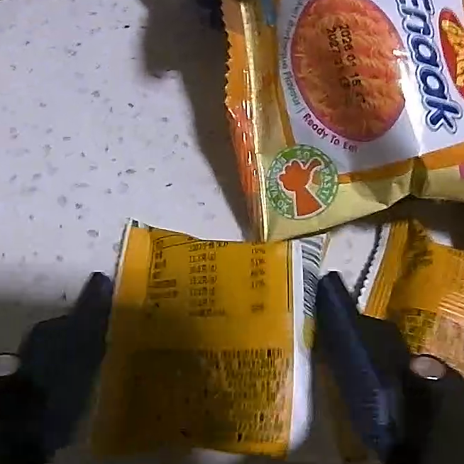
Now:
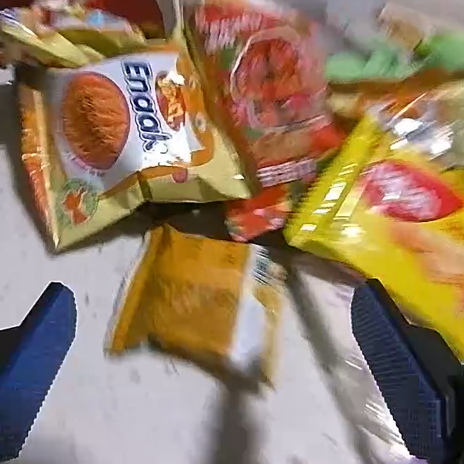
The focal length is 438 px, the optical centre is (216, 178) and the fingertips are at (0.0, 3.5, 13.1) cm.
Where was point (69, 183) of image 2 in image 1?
[295, 150]
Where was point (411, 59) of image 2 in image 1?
out of view
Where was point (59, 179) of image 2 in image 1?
[278, 140]
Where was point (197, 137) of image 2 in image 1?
out of view
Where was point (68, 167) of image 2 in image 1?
[296, 126]
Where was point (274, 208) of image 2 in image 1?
out of view
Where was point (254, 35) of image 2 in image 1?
out of view
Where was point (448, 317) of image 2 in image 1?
out of view
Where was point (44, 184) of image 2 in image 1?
[252, 143]
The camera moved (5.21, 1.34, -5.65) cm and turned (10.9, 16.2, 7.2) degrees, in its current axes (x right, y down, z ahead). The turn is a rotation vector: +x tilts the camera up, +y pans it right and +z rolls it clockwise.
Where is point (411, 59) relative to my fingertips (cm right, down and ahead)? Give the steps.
Same point in image 1: out of view, so can't triangulate
Estimated depth ≈ 28.5 cm
Right of the camera ≈ 14.1 cm
Down from the camera ≈ -8.6 cm
Offset = (right, down, depth) − fingertips = (14.1, -8.6, 28.5) − (0.0, 3.5, 13.1) = (14.1, -12.1, 15.4) cm
Would the fingertips close on that exact spot? no
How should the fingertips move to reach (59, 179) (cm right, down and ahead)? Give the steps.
Same point in image 1: (278, 140)
Lens distortion: too large to triangulate
Estimated depth ≈ 18.7 cm
Right of the camera ≈ -7.1 cm
Down from the camera ≈ 0.0 cm
Offset = (right, down, depth) − fingertips = (-7.1, 0.0, 18.7) − (0.0, 3.5, 13.1) = (-7.1, -3.5, 5.6) cm
Would the fingertips close on that exact spot? no
